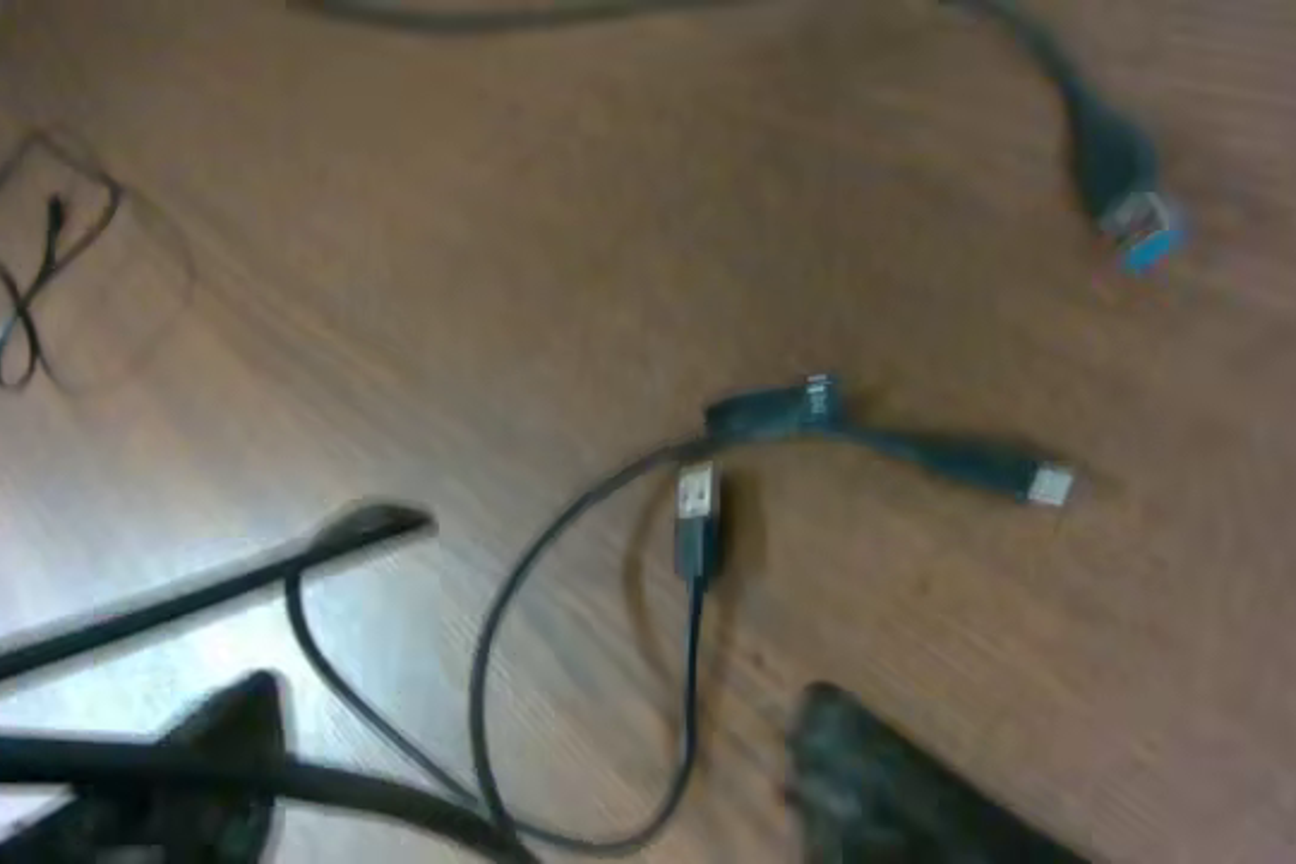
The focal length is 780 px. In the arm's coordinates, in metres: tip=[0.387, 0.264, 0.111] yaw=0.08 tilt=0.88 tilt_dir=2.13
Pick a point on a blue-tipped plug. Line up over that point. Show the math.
Blue-tipped plug: at (1131, 229)
Where the gripper would land: (781, 703)
Offset right in the picture ≈ 0.092 m
Offset up in the picture ≈ 0.106 m
Picture right, in the arm's axes = (cos(yaw), sin(yaw)) = (cos(0.08), sin(0.08)) = (0.997, 0.080)
Picture up, in the arm's axes = (-sin(yaw), cos(yaw)) = (-0.080, 0.997)
Move = offset right × picture right + offset up × picture up = 0.092 × (0.997, 0.080) + 0.106 × (-0.080, 0.997) = (0.083, 0.113) m
New position = tip + move = (0.387, 0.264) + (0.083, 0.113) = (0.470, 0.377) m
Distance to move = √(0.083² + 0.113²) = 0.140 m
Lined up already (within 0.02 m)? 0.140 ≥ 0.02, so no
